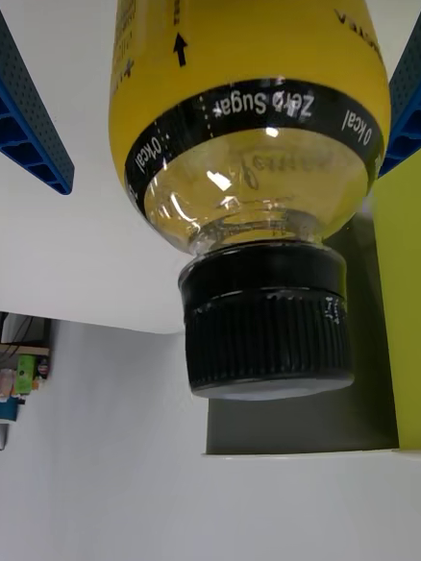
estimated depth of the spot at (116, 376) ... 99.9 centimetres
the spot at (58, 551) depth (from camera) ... 107.1 centimetres
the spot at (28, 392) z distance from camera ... 153.4 centimetres
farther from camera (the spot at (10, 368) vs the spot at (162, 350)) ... the spot at (10, 368)
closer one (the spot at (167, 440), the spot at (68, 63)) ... the spot at (68, 63)
